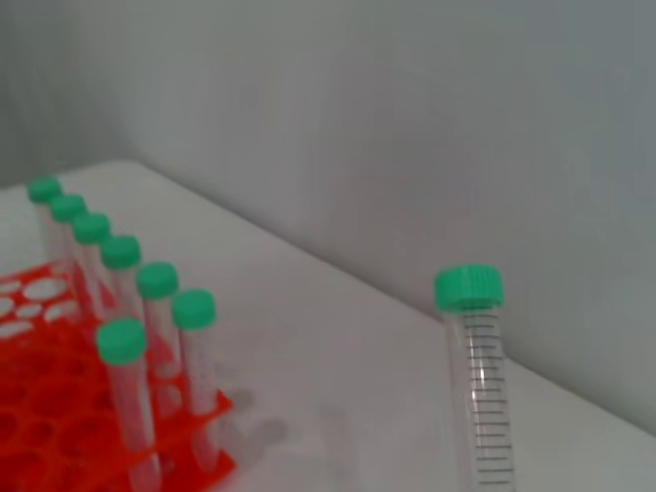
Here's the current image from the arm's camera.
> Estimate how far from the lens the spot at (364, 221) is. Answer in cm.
53.0 centimeters
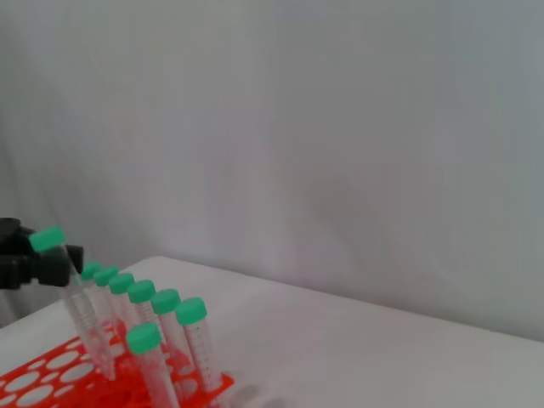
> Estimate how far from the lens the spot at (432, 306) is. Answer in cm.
50.9 centimeters
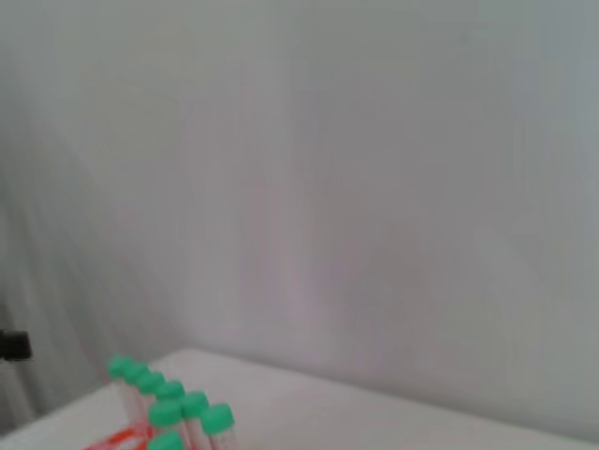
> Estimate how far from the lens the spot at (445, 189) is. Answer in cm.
48.8 centimeters
